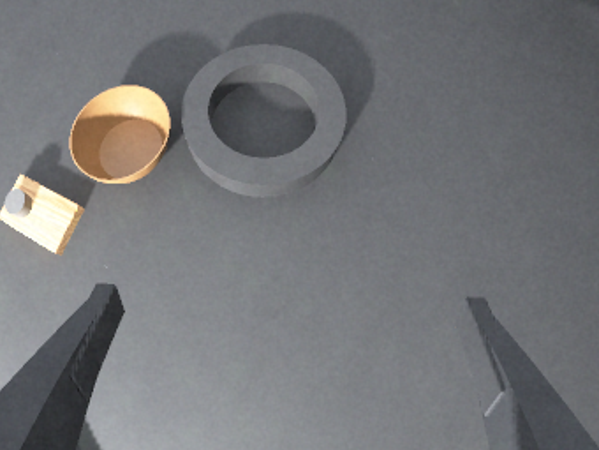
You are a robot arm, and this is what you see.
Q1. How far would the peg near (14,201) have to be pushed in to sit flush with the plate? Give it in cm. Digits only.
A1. 1.1

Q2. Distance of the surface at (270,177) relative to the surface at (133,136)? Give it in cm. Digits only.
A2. 11.1

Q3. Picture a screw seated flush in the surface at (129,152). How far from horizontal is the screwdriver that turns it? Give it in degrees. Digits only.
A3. 90

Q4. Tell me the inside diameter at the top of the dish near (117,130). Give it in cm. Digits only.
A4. 7.0

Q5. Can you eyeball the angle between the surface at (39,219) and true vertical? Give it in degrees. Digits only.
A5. 89

